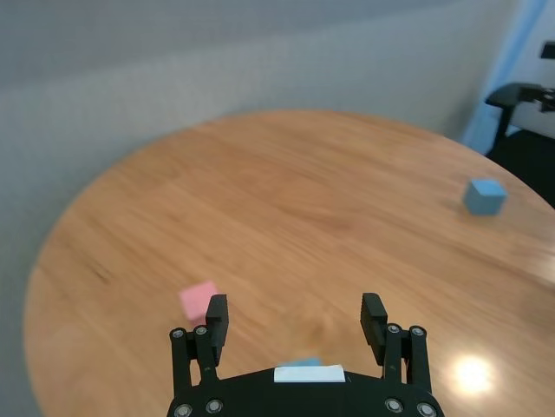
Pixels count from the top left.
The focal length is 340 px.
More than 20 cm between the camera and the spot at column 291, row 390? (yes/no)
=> No.
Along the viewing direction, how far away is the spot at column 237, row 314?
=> Approximately 29.0 cm.
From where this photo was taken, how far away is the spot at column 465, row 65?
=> Approximately 108.5 cm.
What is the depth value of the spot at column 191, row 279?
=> Approximately 32.3 cm.
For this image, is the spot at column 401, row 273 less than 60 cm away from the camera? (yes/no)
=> Yes.
